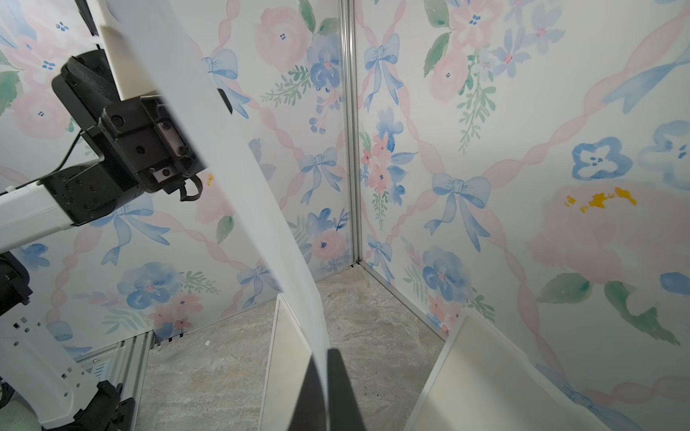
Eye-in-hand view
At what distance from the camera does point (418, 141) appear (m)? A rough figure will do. 0.64
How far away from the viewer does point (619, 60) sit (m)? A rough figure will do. 0.34
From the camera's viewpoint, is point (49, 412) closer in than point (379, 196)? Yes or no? Yes
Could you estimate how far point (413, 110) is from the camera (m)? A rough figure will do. 0.64
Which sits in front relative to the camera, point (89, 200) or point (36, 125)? point (89, 200)
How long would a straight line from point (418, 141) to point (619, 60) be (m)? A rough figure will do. 0.35
